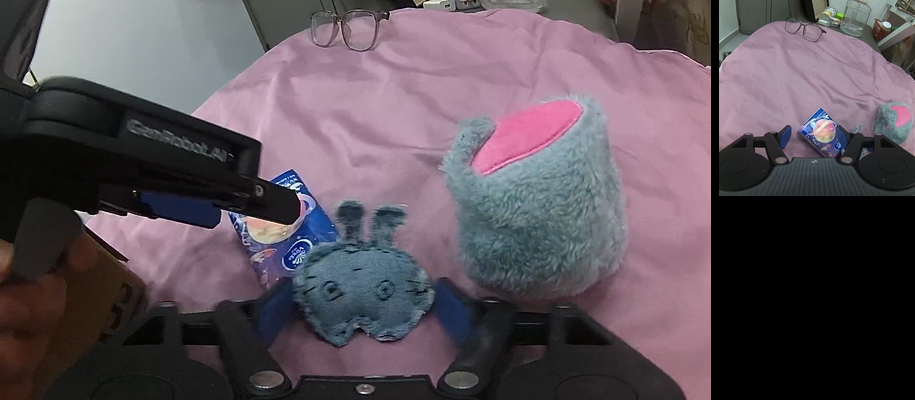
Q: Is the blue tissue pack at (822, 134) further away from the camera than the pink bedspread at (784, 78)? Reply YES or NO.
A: NO
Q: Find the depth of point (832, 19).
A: 447 mm
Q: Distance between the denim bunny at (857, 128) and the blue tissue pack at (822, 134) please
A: 63 mm
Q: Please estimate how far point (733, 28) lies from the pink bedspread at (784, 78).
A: 1343 mm
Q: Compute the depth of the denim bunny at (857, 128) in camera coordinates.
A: 177 mm
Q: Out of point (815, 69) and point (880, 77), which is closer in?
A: point (815, 69)
